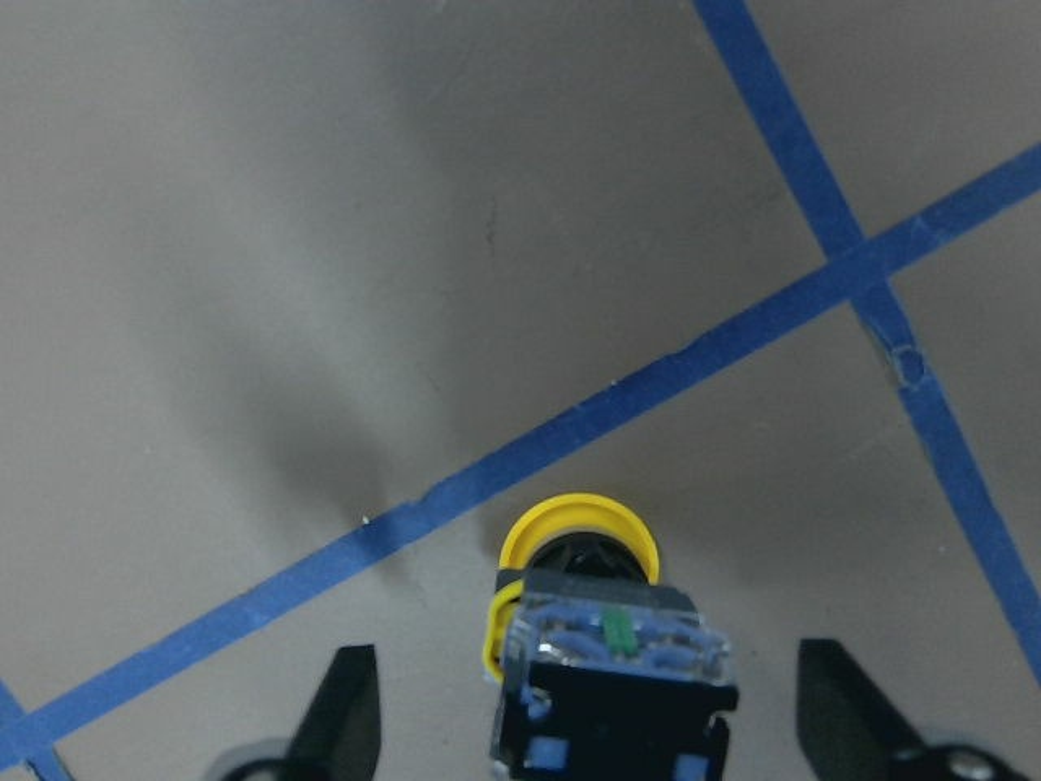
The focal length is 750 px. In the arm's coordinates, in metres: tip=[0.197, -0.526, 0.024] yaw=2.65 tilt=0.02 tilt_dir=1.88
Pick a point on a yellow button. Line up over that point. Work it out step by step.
Yellow button: pixel (576, 537)
Going straight down, the gripper lands at: (573, 604)
Offset right in the picture ~ 0.000 m
Offset up in the picture ~ 0.024 m
Picture right, in the arm's axes = (cos(yaw), sin(yaw)) = (cos(2.65), sin(2.65)) = (-0.882, 0.472)
Picture up, in the arm's axes = (-sin(yaw), cos(yaw)) = (-0.472, -0.882)
Move = offset right * picture right + offset up * picture up = 0.000 * (-0.882, 0.472) + 0.024 * (-0.472, -0.882) = (-0.011, -0.021) m
Target = tip + move = (0.197, -0.526) + (-0.011, -0.021) = (0.186, -0.547) m
Distance to move = sqrt((-0.011)**2 + (-0.021)**2) = 0.024 m
Lined up already (within 0.02 m)? 0.024 >= 0.02, so no
